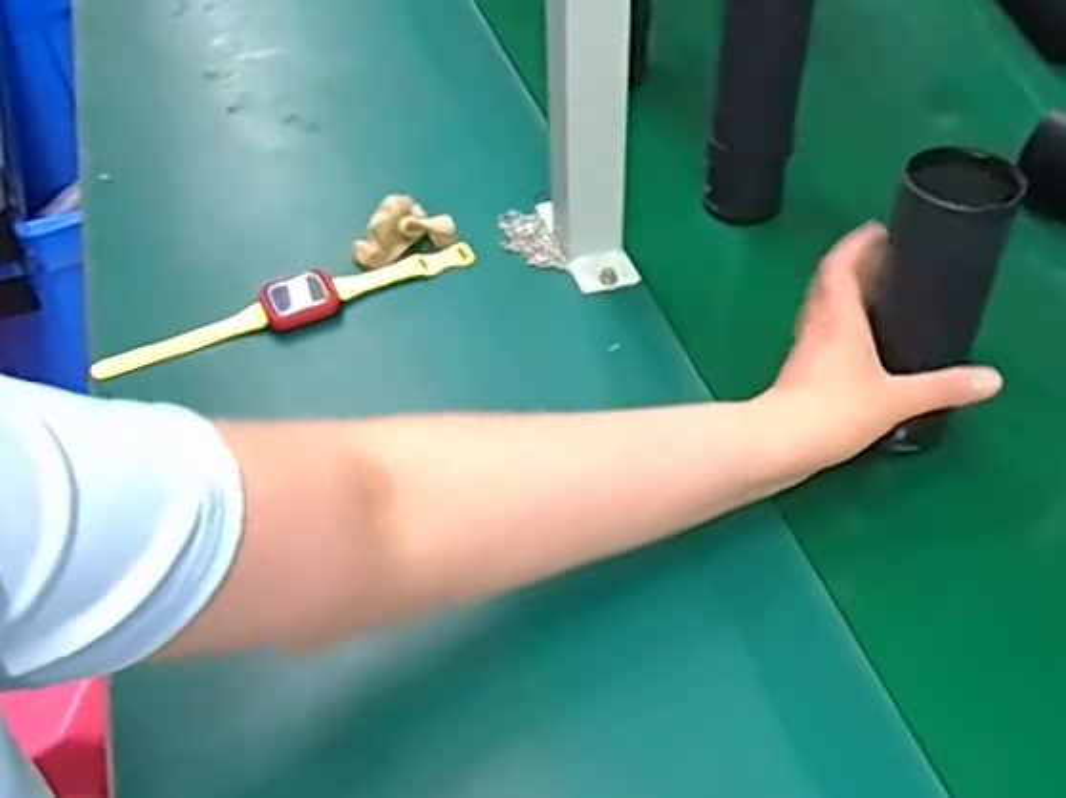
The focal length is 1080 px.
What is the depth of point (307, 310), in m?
0.66
